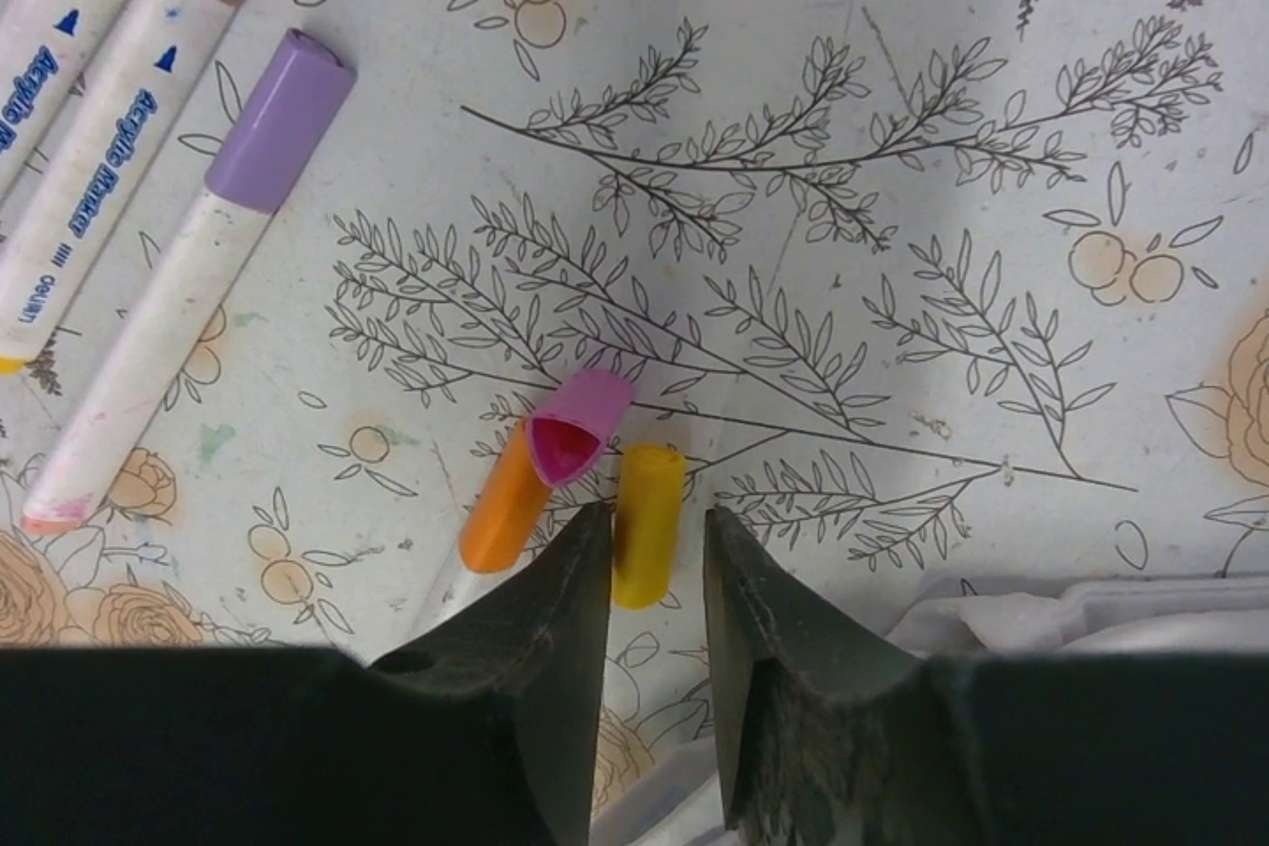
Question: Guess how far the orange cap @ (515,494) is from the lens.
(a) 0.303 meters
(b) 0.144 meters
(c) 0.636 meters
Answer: (b)

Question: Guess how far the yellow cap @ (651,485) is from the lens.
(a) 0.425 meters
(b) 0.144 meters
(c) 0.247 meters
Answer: (b)

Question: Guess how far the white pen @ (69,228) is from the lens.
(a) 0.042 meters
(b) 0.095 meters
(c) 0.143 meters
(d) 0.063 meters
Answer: (c)

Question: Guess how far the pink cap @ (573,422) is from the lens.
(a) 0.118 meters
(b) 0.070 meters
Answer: (a)

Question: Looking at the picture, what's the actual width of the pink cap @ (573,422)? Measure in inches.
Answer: 0.5 inches

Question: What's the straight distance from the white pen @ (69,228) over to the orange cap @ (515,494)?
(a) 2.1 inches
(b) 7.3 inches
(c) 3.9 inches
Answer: (c)

